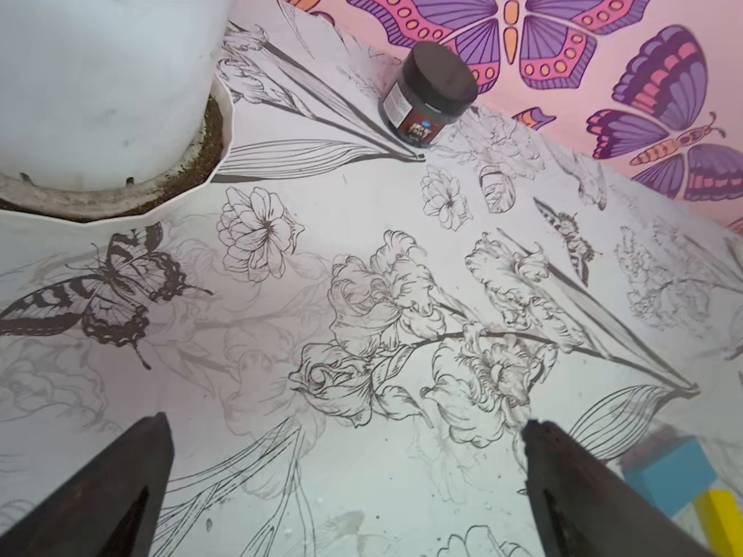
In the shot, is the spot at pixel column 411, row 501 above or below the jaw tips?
below

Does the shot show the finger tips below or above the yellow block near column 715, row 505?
above

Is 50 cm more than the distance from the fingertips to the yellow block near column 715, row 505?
yes

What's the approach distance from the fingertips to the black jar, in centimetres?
approximately 26 cm

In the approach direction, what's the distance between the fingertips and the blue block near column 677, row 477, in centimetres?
approximately 11 cm

